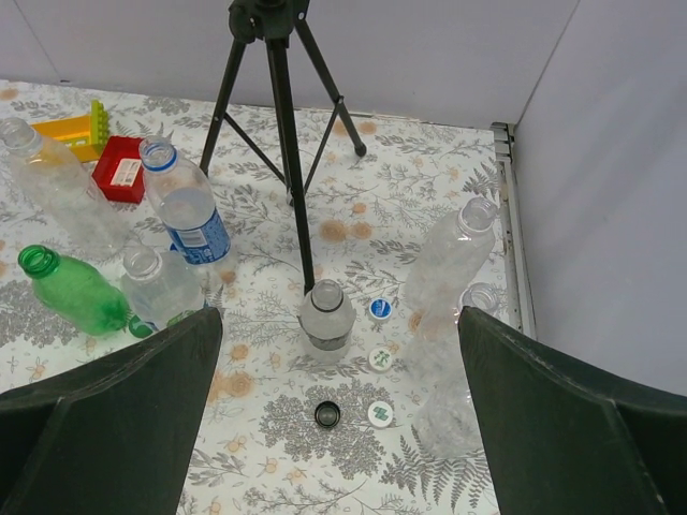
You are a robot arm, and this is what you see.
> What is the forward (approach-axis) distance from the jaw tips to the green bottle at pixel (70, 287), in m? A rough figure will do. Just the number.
0.17
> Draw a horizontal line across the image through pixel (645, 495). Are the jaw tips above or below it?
above
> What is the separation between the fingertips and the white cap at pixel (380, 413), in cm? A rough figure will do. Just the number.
36
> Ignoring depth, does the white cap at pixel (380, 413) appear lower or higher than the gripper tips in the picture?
lower
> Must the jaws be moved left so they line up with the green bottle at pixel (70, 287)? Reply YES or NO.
YES
